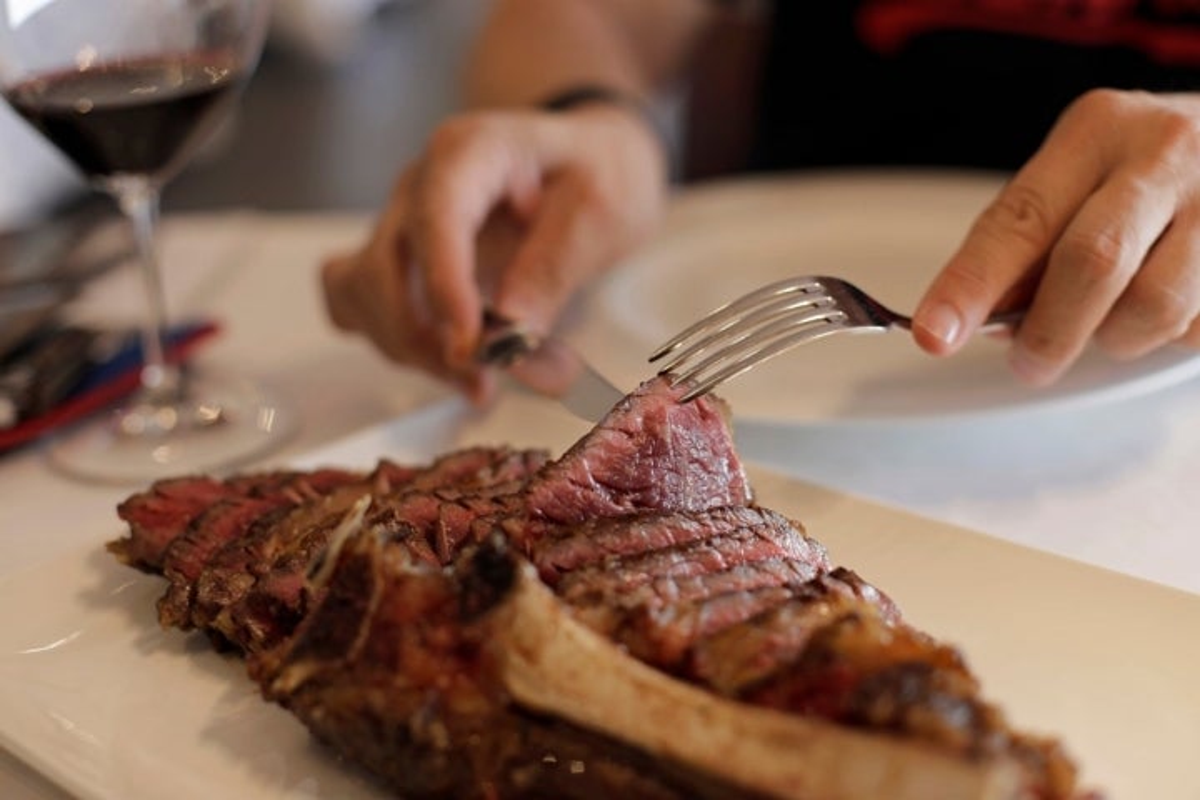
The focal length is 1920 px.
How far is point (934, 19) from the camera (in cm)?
96.1
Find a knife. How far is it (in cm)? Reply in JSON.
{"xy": [547, 367], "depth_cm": 69.1}
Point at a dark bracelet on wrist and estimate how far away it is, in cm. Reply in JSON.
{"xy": [604, 99], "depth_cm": 93.2}
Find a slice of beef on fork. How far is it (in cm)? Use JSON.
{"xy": [644, 462], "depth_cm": 56.3}
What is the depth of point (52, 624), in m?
0.580
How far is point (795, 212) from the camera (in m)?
0.919
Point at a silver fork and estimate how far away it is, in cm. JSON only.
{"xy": [780, 329], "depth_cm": 60.4}
